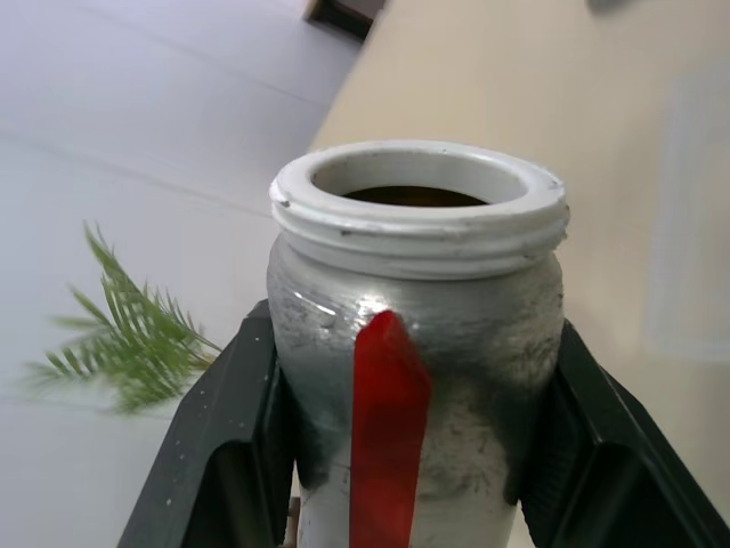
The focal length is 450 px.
what depth is the point at (307, 446) at
Tell me briefly. Depth: 2.8 inches.
How far away from the viewer does the point at (246, 336) sit? Tell me briefly. About 2.9 inches from the camera.
I want to know how far the point at (303, 441) is from the camera. Answer in a sentence. The camera is 2.8 inches from the point at (303, 441).
